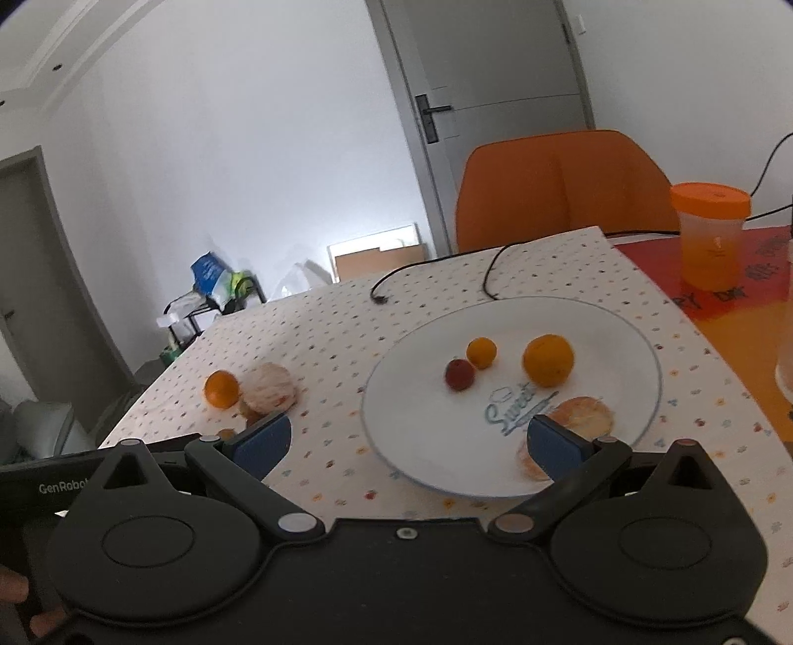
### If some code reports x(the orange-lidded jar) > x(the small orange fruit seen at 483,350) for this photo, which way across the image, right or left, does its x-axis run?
right

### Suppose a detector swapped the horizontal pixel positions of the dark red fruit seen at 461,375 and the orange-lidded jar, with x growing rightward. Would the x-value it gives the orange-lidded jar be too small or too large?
too small

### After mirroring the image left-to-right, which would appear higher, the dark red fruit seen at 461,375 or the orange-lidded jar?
the orange-lidded jar

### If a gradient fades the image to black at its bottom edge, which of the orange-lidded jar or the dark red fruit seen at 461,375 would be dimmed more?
the dark red fruit

